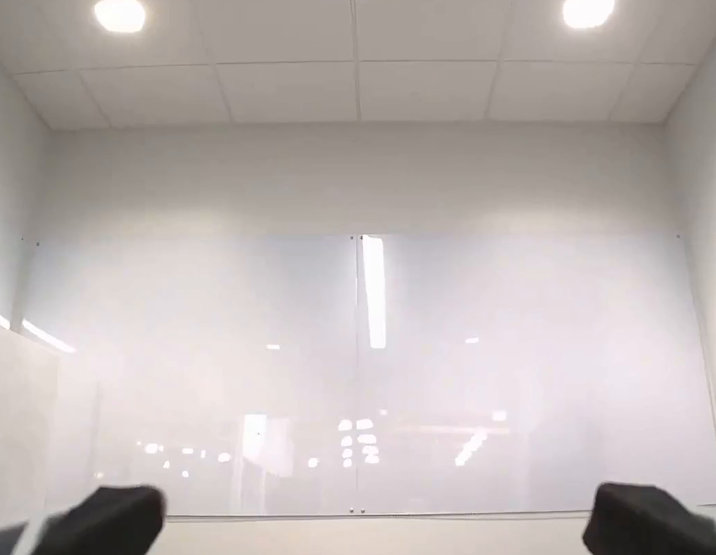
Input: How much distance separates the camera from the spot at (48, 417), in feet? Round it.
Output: 8
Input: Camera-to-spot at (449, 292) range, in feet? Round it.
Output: 9
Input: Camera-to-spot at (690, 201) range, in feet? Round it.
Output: 9
